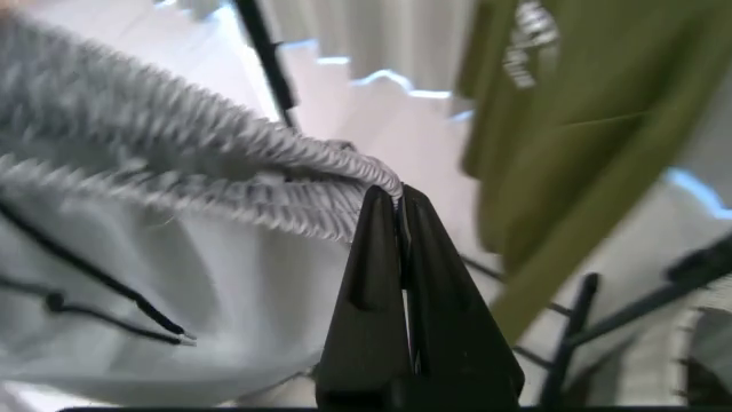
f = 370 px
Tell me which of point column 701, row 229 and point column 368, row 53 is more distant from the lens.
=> Point column 368, row 53.
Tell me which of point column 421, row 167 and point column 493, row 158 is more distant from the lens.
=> Point column 421, row 167.
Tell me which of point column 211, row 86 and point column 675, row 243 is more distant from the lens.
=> Point column 211, row 86.
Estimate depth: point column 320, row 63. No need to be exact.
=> 1499 millimetres.
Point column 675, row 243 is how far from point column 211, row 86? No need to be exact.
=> 1663 millimetres.
